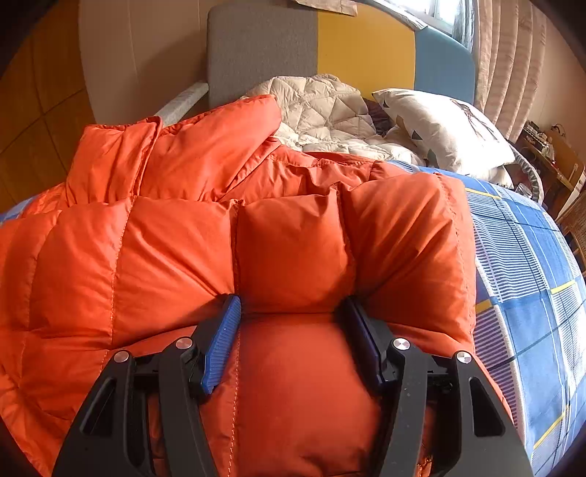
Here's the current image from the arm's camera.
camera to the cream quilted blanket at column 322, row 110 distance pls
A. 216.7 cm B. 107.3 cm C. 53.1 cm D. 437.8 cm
C.
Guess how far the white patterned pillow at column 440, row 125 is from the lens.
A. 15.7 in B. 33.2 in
A.
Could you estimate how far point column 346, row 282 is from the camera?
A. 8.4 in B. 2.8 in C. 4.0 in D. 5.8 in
C.
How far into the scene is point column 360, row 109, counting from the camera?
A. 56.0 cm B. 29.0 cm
A.
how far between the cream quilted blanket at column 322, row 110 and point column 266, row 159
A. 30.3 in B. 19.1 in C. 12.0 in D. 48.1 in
B.
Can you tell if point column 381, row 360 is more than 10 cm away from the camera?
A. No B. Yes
A.
